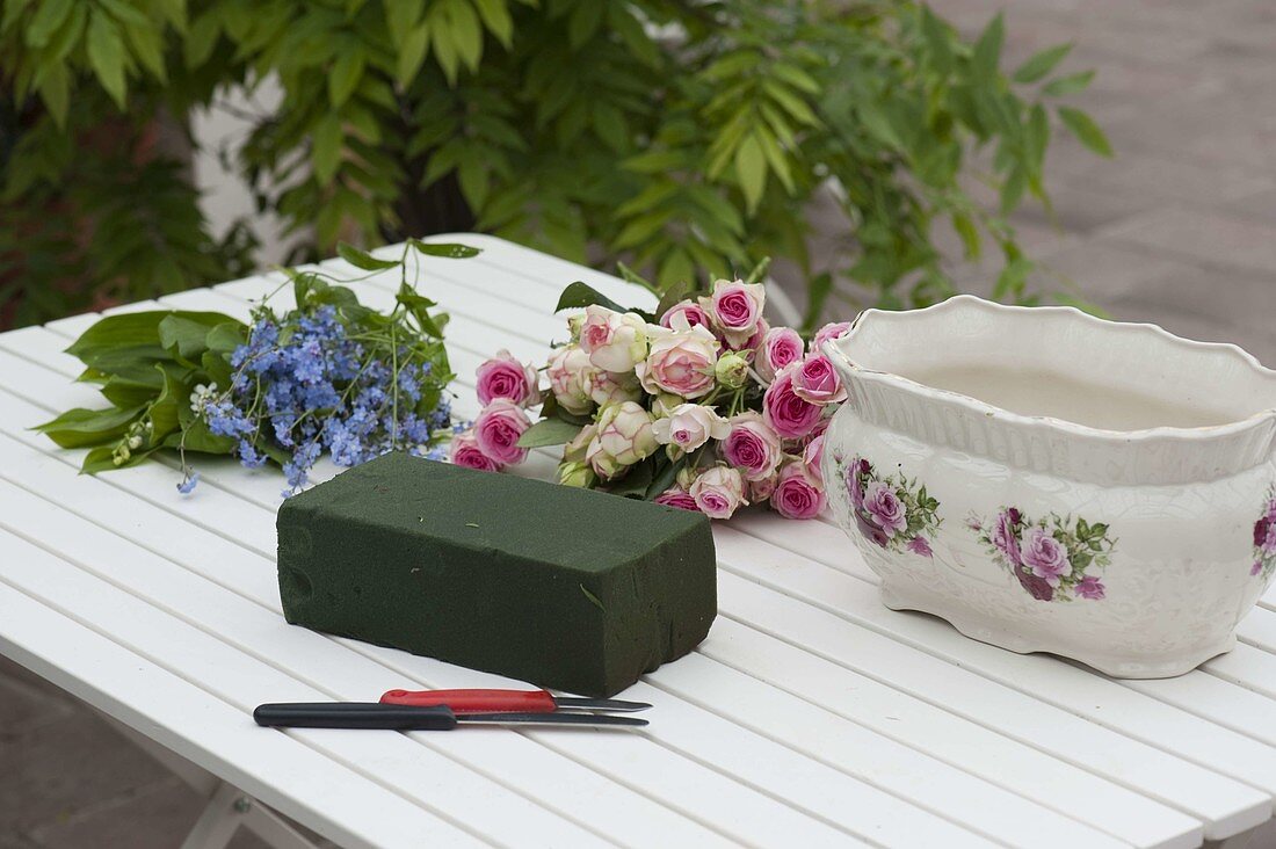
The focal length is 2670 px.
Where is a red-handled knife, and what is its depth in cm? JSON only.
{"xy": [505, 699], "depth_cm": 132.6}
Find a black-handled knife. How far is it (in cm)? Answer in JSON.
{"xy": [413, 718], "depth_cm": 130.7}
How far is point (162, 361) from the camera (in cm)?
167.5
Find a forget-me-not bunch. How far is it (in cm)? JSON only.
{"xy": [327, 393], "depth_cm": 160.4}
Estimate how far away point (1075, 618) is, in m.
1.352
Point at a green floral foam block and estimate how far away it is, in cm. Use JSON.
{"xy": [499, 572], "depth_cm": 133.7}
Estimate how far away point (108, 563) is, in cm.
148.0
